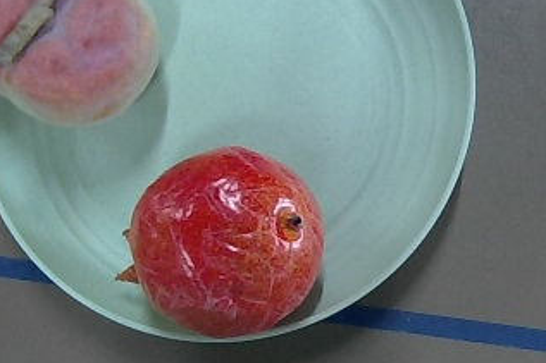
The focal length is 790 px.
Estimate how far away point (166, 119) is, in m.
0.386
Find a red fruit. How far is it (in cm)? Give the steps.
Pixel: (224, 236)
Opposite edges: (140, 198), (313, 284)
Apparent span = √((313 - 140)² + (284 - 198)²) = 193 px
True span ≈ 7.8 cm
Distance from the camera = focal length × true span / apparent span = 790 × 7.8 / 193 = 31.9 cm
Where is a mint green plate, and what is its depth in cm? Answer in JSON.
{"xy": [317, 42], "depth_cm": 38.6}
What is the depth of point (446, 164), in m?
0.362
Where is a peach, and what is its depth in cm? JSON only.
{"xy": [55, 30], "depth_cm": 32.1}
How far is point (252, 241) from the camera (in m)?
0.309
